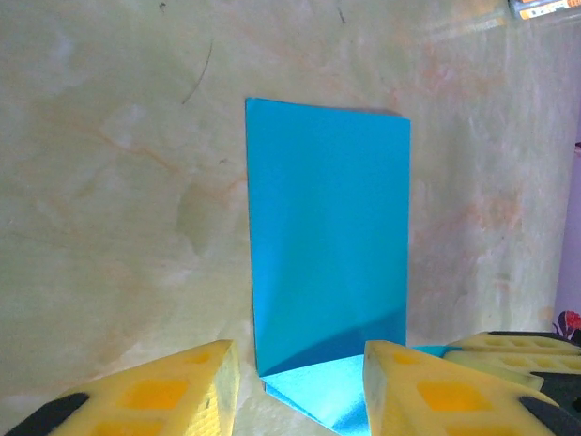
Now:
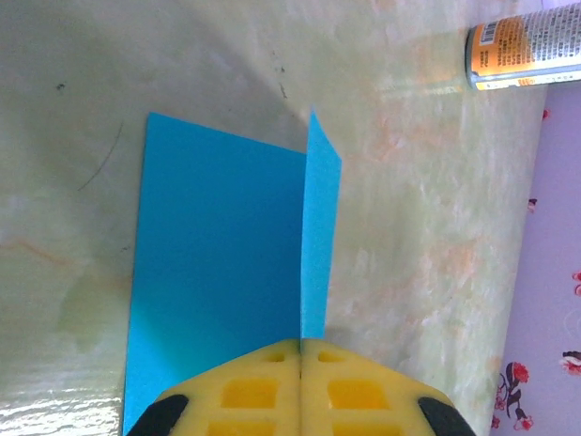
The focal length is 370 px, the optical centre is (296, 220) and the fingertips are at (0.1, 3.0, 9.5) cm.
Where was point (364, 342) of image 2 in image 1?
[426, 273]
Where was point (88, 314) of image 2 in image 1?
[198, 219]
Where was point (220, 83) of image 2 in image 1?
[288, 6]
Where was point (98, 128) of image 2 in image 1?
[194, 46]
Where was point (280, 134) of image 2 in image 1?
[343, 60]
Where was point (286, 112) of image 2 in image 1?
[346, 37]
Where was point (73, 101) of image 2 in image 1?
[173, 19]
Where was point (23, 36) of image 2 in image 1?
out of view
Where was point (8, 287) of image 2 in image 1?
[138, 188]
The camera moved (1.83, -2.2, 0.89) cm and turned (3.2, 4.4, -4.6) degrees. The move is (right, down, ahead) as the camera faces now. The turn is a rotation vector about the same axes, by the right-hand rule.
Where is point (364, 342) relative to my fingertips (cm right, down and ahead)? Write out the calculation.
Same point in image 1: (426, 273)
Lens distortion: small
Without the rotation = (426, 273) rotated by (-3.2, -4.4, 4.6) degrees = (391, 302)
Parallax in y = 302 - 342 = -40 px
Pixels from centre = 302 - 220 = 82 px
Depth = (focal length * move down - pixels from centre * move ahead) / parallax = (370 * (-2.2) - 82 * 0.89) / (-40) = (-814 - 72.98) / (-40) = -886.98 / (-40) = 22.2 cm
Right of the camera = (x - centre x) * depth / focal length = (364 - 296) * 22.2 / 370 = 4.1 cm
Down from the camera = (y - centre y) * depth / focal length = (342 - 220) * 22.2 / 370 = 7.3 cm
Offset = (right, down, depth) - fingertips = (4.1, 7.3, 22.2) - (0.1, 3.0, 9.5) = (4.0, 4.3, 12.7) cm
Would closing now pinch that exact spot? no
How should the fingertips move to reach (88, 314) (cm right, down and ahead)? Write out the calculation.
Same point in image 1: (198, 219)
Lens distortion: small
Without the rotation = (198, 219) rotated by (-3.2, -4.4, 4.6) degrees = (166, 231)
Parallax in y = 231 - 314 = -83 px
Pixels from centre = 231 - 220 = 11 px
Depth = (focal length * move down - pixels from centre * move ahead) / parallax = (370 * (-2.2) - 11 * 0.89) / (-83) = (-814 - 9.79) / (-83) = -823.79 / (-83) = 9.9 cm
Right of the camera = (x - centre x) * depth / focal length = (88 - 296) * 9.9 / 370 = -5.6 cm
Down from the camera = (y - centre y) * depth / focal length = (314 - 220) * 9.9 / 370 = 2.5 cm
Offset = (right, down, depth) - fingertips = (-5.6, 2.5, 9.9) - (0.1, 3.0, 9.5) = (-5.7, -0.5, 0.4) cm
Would closing now pinch that exact spot? no
